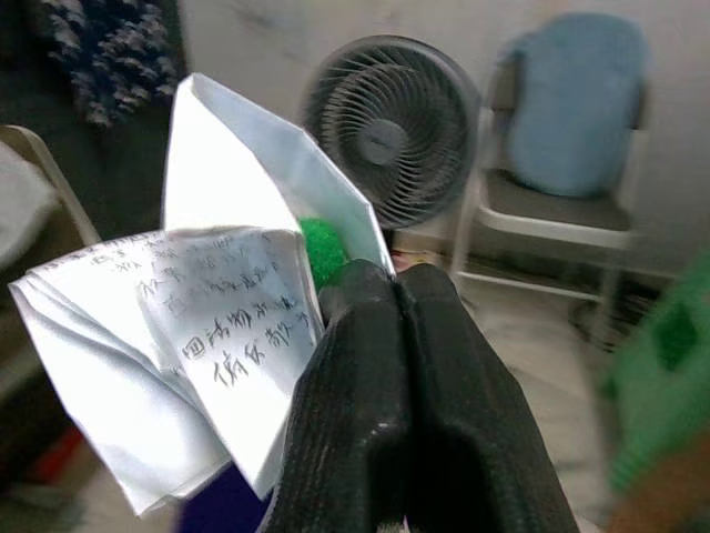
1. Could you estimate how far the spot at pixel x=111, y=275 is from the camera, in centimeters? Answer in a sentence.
Along the camera's viewing axis, the spot at pixel x=111, y=275 is 9.8 cm out.
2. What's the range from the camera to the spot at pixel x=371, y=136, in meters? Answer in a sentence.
In camera coordinates, the spot at pixel x=371, y=136 has a depth of 0.588 m.
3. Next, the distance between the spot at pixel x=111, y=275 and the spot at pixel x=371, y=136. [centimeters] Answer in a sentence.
Between the spot at pixel x=111, y=275 and the spot at pixel x=371, y=136, the distance is 52.3 cm.
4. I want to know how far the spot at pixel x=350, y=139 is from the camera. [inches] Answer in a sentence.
The depth of the spot at pixel x=350, y=139 is 23.9 in.
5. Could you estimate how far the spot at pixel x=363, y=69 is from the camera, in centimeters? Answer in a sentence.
The depth of the spot at pixel x=363, y=69 is 57.4 cm.
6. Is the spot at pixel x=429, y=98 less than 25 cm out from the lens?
No.
